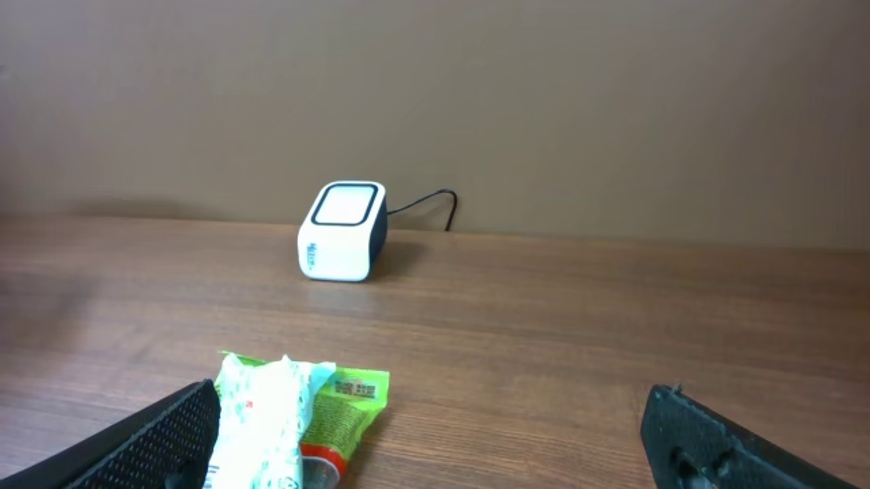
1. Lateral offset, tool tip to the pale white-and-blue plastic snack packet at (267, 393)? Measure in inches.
4.3 inches left
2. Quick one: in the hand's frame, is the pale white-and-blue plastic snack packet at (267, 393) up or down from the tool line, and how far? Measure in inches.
5.4 inches down
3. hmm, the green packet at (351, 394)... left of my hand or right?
left
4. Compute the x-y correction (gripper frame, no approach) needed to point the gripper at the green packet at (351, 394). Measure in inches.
2.4 inches left; 6.5 inches down
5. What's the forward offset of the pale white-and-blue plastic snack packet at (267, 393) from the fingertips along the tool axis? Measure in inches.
5.8 inches
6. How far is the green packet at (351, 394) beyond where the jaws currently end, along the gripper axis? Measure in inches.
7.0 inches
